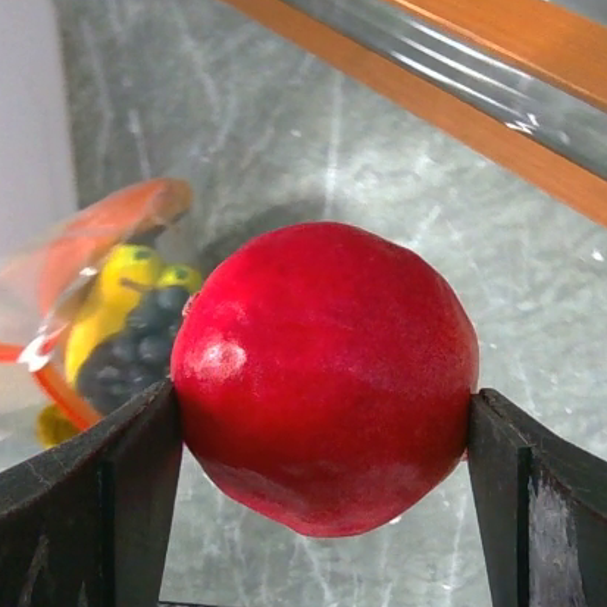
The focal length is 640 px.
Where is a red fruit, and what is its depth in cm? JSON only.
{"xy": [325, 365], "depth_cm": 12.4}
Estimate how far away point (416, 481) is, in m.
0.137
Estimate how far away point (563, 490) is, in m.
0.079
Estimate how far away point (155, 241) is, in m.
0.401
